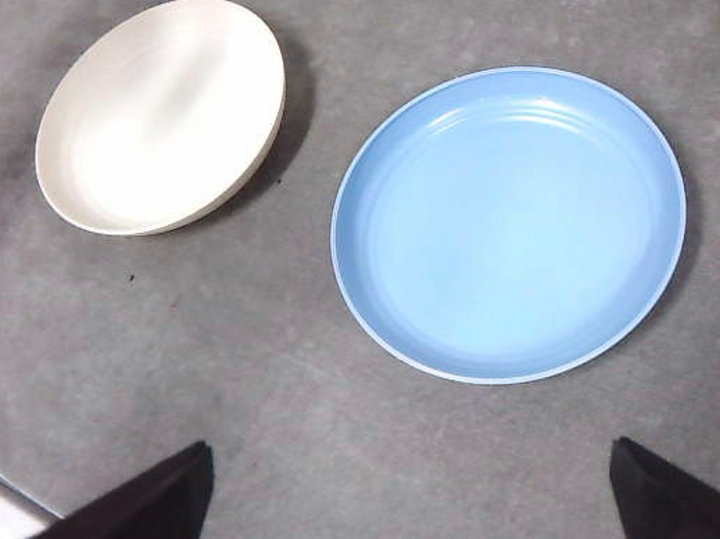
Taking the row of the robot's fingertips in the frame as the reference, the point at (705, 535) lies below it.
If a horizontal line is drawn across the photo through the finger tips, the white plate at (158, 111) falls above it.
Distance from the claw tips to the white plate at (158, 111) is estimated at 0.445 m.
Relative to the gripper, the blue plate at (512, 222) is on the right.
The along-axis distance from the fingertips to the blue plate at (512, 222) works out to 0.266 m.
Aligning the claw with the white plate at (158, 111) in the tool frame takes 0.193 m left and 0.040 m up.
